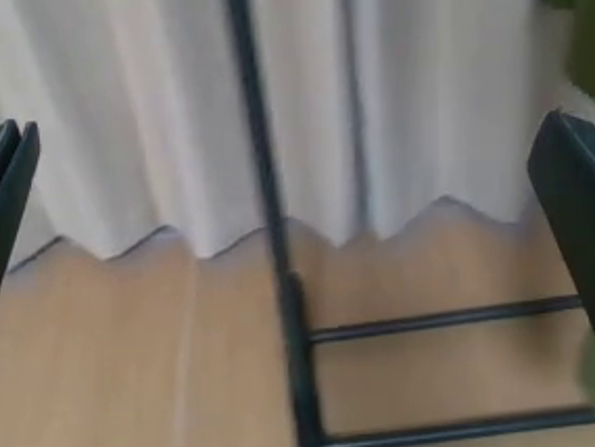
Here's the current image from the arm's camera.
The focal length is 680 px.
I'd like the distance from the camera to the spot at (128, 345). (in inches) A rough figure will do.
roughly 39 in
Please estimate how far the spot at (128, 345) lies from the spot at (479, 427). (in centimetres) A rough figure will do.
roughly 49 cm
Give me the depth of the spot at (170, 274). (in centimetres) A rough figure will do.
roughly 108 cm
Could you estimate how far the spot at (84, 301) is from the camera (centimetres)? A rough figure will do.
roughly 106 cm
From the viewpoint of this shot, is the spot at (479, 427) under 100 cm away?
yes
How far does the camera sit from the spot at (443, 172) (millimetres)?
roughly 1039 mm
